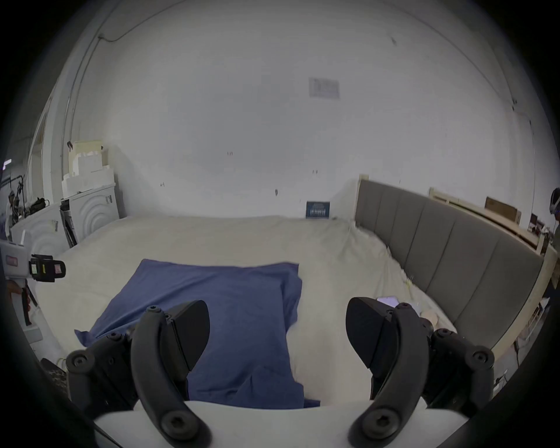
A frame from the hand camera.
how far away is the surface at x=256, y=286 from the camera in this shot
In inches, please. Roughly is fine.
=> Roughly 19 in
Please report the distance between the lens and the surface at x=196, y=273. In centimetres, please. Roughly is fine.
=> Roughly 53 cm
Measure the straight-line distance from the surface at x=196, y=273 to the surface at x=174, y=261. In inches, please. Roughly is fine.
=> Roughly 6 in
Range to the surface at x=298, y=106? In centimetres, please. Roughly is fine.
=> Roughly 96 cm
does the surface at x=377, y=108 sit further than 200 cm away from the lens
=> No
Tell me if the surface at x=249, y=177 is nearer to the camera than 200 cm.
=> Yes
